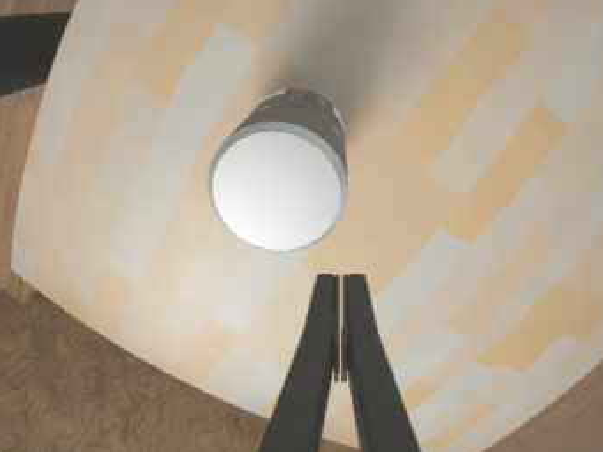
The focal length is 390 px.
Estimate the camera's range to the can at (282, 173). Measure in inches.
7.4 inches.
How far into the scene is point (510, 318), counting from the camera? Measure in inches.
14.5 inches.
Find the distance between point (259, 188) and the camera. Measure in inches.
7.6 inches.
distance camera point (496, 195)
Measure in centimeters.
30.0 centimeters.
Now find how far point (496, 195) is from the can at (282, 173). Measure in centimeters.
20.8 centimeters.
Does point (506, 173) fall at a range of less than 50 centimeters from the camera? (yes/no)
Yes.
